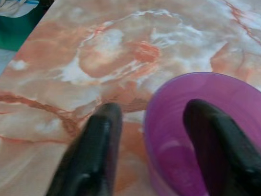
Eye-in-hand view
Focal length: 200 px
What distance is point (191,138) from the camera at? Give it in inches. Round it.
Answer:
4 in
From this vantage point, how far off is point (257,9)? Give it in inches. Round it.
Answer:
13 in
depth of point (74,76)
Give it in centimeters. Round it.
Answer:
22 cm
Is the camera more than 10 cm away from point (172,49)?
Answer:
yes
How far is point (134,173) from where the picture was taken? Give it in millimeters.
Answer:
155 mm
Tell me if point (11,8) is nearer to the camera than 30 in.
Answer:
no
